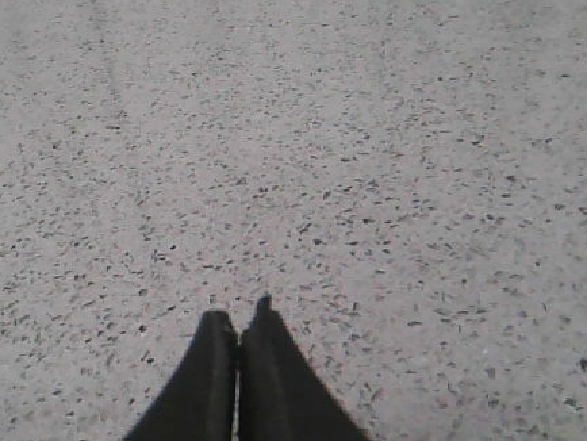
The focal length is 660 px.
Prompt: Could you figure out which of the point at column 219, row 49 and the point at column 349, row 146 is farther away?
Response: The point at column 219, row 49

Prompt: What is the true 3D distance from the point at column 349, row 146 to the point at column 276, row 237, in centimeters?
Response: 5.3 cm

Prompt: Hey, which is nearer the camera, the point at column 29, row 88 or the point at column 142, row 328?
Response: The point at column 142, row 328

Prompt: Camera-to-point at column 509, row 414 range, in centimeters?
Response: 15.5 cm

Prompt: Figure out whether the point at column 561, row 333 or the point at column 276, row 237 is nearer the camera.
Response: The point at column 561, row 333

